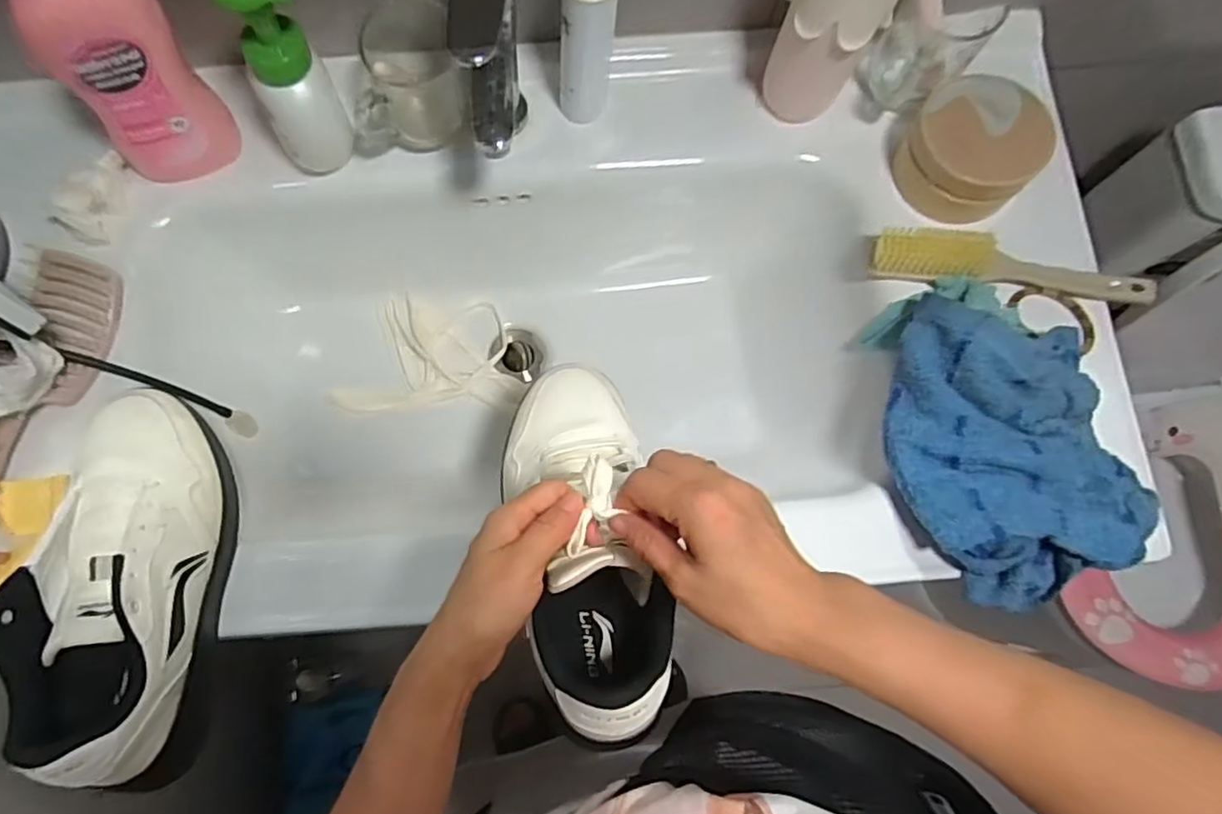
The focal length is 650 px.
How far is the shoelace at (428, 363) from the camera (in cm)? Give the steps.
Opposite edges: (332, 393), (532, 376)
Physical size across the view ≈ 20.3 cm
Size in pixels = sqrt((532 - 332)^2 + (393 - 376)^2) = 201 px
Distance from the camera = focal length * physical size / size in pixels = 650 * 20.3 / 201 = 65.6 cm
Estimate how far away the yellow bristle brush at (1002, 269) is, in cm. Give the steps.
Opposite edges: (868, 247), (1155, 282)
Physical size across the view ≈ 24.1 cm
Size in pixels = sqrt((1155 - 868)^2 + (282 - 247)^2) = 289 px
Distance from the camera = focal length * physical size / size in pixels = 650 * 24.1 / 289 = 54.2 cm
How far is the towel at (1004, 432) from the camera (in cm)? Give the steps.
Opposite edges: (923, 293), (1066, 582)
Physical size across the view ≈ 24.8 cm
Size in pixels = sqrt((1066 - 923)^2 + (582 - 293)^2) = 322 px
Distance from the camera = focal length * physical size / size in pixels = 650 * 24.8 / 322 = 50.1 cm
